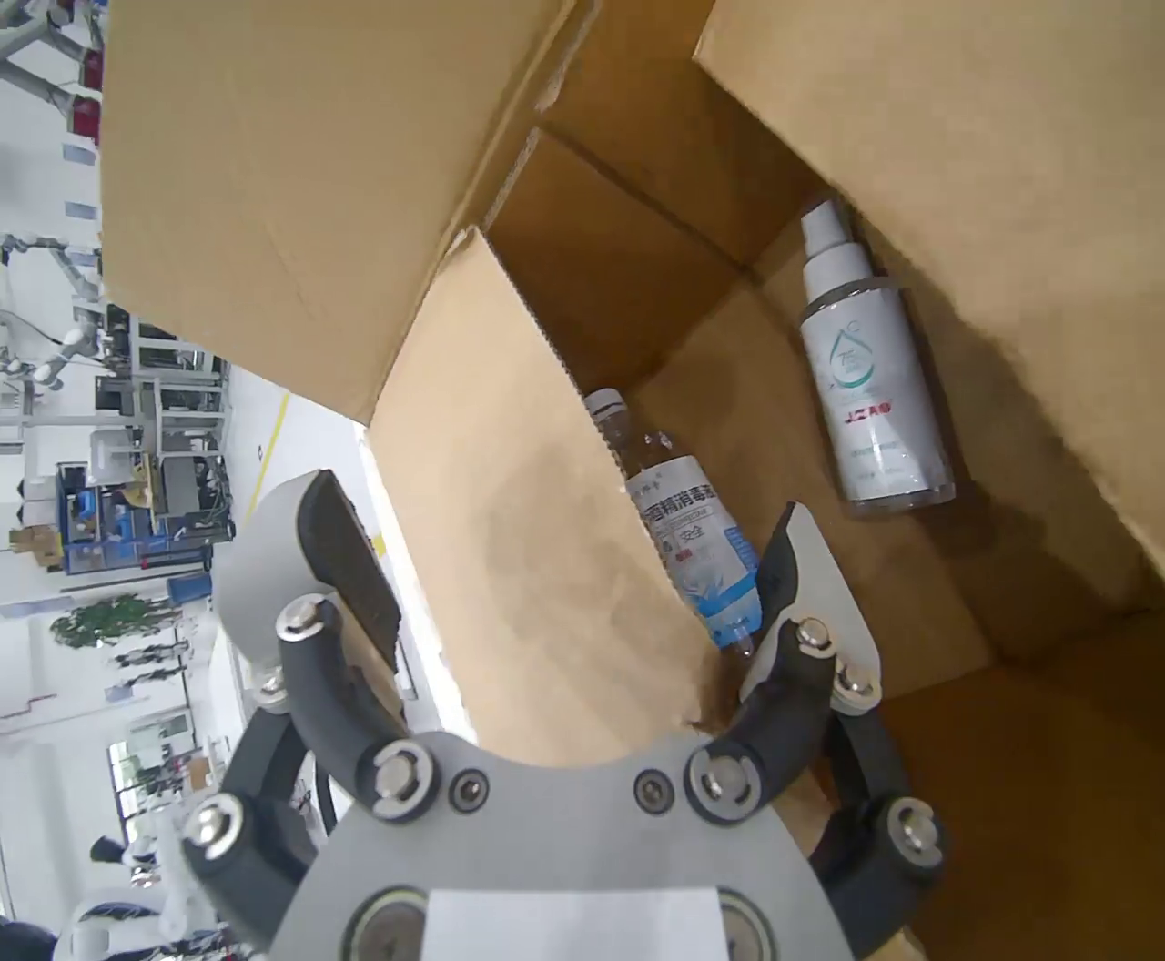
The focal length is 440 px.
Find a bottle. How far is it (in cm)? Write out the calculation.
Position in the image: (856, 331)
Edges: (819, 204), (905, 509)
Size in pixels = sqrt((905 - 819)^2 + (509 - 204)^2) = 317 px
Actual size: about 13.6 cm
Distance = focal length * actual size / size in pixels = 440 * 13.6 / 317 = 18.9 cm
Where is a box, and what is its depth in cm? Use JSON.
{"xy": [369, 215], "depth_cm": 15.6}
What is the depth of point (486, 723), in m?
0.161
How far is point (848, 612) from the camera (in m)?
0.092
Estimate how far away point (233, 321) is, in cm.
18.7
